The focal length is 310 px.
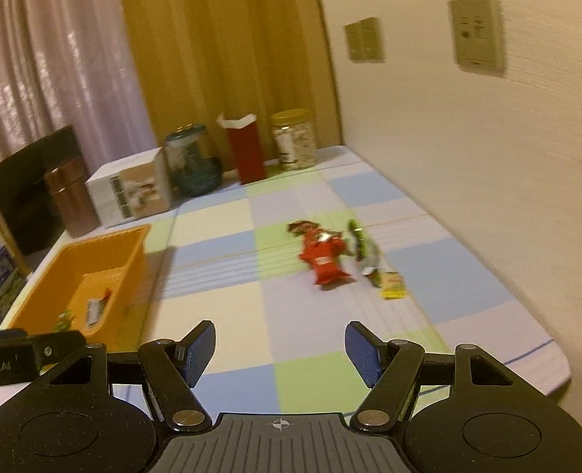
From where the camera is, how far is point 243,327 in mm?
358

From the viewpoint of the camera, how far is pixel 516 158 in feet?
0.878

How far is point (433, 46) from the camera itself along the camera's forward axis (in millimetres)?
340

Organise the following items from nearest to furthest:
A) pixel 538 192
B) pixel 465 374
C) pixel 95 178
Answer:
pixel 465 374, pixel 538 192, pixel 95 178

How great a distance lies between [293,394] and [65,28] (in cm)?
194.1

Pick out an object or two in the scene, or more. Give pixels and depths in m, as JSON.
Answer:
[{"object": "green packet", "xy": [359, 242], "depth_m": 0.411}, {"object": "red packet", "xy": [325, 256], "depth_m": 0.408}, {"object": "small yellow sweet", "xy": [393, 285], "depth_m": 0.358}, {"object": "small dark wrapper", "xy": [300, 227], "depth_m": 0.507}]

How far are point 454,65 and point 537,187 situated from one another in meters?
0.184

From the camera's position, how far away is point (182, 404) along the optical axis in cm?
5.9

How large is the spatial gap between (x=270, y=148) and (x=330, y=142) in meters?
0.174

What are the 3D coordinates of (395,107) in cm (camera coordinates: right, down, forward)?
(19.0, -23.5, 51.4)

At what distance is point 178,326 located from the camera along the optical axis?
37.5 cm

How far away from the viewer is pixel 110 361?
2.93 inches

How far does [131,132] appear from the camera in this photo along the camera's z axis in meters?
1.494

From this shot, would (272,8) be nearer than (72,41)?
Yes

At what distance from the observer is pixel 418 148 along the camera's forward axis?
1.592 feet

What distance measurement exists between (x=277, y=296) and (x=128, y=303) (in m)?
0.221

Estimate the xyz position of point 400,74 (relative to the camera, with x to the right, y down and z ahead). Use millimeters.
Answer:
(185, -272, 455)

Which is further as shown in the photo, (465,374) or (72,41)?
(72,41)
